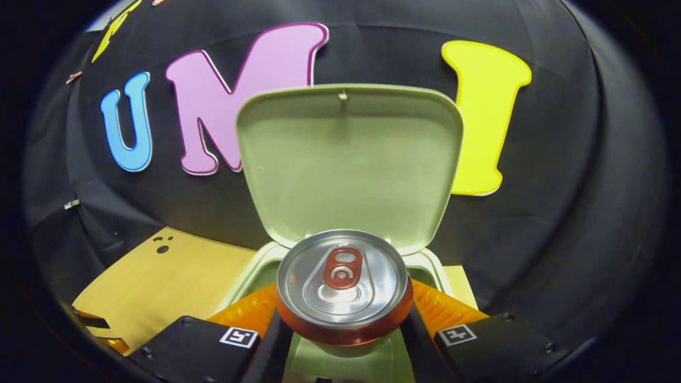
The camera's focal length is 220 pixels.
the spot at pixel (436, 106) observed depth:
5 in
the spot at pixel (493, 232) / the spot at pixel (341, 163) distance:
17 in
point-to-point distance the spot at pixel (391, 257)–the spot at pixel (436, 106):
5 in
